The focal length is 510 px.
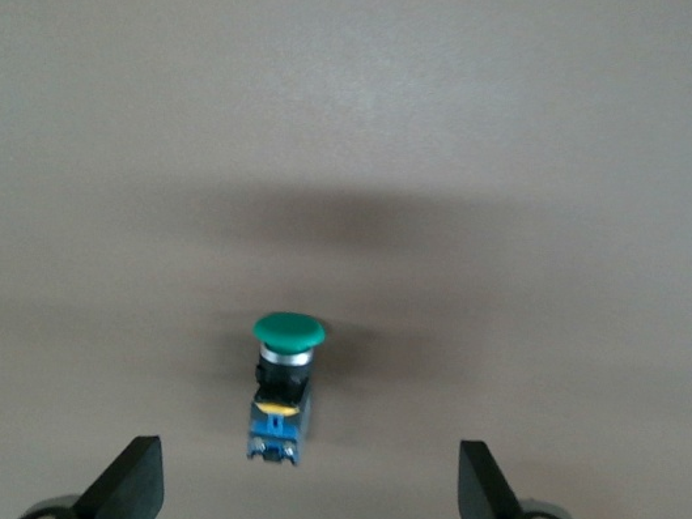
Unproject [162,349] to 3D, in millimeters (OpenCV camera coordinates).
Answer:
(-108, 53, 298)

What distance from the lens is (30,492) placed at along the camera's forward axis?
1.058 ft

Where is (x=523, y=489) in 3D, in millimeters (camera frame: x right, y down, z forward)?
(110, 142, 307)

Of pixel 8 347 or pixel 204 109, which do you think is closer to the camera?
pixel 204 109

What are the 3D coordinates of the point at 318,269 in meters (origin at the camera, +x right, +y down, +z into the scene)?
(-0.015, 0.006, 0.283)

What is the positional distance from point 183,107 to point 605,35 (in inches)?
8.56

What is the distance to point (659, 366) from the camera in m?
0.286

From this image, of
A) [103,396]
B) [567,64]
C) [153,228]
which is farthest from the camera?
[103,396]

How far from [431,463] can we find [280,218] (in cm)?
17.3

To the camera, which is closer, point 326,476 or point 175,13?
point 175,13

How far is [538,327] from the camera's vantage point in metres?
0.284

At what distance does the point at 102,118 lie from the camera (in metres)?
0.271

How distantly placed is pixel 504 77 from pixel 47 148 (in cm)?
24.6

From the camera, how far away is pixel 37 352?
301 millimetres

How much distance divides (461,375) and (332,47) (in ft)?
0.634

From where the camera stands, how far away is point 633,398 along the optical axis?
291 millimetres

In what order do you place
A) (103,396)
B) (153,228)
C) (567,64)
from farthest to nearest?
1. (103,396)
2. (153,228)
3. (567,64)

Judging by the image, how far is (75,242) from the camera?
11.26 inches

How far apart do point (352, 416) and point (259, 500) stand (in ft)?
0.276

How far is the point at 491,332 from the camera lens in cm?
28.6

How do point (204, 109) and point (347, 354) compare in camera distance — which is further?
point (347, 354)

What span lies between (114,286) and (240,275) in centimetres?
7.4

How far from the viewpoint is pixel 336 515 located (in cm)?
31.6
